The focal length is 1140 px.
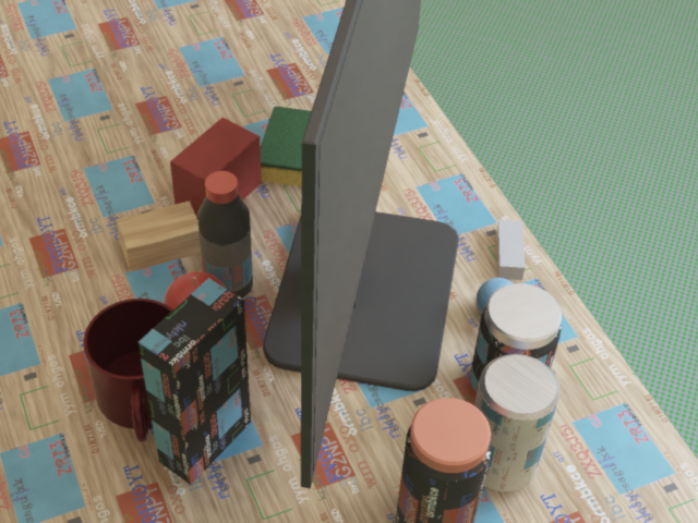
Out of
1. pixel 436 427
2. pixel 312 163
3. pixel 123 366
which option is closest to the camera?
pixel 312 163

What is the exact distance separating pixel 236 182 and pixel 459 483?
355 millimetres

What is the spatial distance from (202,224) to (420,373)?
0.25 metres

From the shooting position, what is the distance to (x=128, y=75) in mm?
1369

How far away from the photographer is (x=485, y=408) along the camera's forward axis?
0.94m

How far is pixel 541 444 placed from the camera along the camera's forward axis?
963 mm

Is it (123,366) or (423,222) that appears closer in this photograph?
(123,366)

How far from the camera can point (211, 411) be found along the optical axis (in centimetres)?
96.2

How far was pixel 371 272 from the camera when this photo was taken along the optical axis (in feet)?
3.81

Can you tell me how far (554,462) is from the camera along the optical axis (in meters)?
1.03

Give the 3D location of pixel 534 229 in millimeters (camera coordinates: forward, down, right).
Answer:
(2510, -71, 407)

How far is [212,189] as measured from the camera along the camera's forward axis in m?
1.04

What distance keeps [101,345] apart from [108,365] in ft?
0.11

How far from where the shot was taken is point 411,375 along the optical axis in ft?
3.54

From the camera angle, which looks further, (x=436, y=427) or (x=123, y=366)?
(x=123, y=366)

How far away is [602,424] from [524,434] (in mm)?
156

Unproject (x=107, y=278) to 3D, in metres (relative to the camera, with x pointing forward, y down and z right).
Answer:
(1.157, 0.017, -0.248)

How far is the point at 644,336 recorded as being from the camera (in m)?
2.32

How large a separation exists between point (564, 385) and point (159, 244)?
16.67 inches

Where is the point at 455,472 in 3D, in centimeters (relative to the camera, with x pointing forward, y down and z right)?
(86.5, 16.0, 8.0)

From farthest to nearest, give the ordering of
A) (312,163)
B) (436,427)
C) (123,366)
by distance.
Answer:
(123,366) > (436,427) > (312,163)

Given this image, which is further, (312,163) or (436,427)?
(436,427)

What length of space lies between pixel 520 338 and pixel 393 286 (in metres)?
0.20
